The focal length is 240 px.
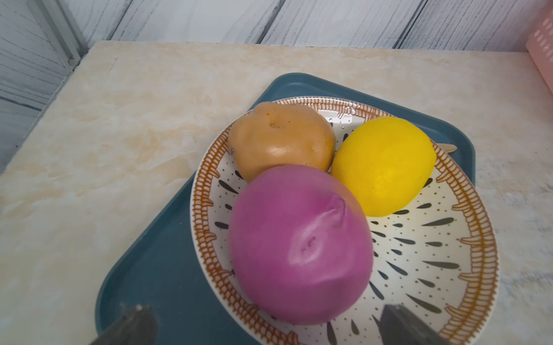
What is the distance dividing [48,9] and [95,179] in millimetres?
266

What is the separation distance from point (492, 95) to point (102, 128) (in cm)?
47.8

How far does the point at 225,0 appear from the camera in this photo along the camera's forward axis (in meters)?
0.333

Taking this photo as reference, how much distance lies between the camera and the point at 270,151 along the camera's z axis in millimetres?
169

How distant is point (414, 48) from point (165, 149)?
421mm

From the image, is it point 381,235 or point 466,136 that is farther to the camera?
point 466,136

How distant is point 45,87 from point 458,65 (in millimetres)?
590

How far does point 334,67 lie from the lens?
34.8 cm

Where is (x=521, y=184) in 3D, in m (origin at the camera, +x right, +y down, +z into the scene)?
(0.238, 0.011, 0.257)

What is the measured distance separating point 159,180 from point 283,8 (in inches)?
11.48

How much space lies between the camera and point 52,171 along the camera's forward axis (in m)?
0.203

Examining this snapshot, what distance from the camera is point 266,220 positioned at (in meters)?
0.123

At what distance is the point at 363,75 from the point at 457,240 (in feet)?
0.772

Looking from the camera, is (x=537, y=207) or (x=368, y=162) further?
(x=537, y=207)

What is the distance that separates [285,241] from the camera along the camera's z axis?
11.6 centimetres

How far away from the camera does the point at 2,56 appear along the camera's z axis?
25.6 centimetres

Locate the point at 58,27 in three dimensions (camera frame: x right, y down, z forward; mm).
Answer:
(-301, -187, 311)

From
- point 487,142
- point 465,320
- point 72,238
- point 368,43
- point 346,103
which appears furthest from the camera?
point 368,43

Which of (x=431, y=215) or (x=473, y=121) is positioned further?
(x=473, y=121)

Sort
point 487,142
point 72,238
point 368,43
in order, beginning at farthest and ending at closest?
point 368,43
point 487,142
point 72,238

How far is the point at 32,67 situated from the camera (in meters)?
0.291

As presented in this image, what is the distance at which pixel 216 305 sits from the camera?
0.158 metres

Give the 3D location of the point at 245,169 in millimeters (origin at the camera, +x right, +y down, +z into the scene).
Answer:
(-23, -2, 177)
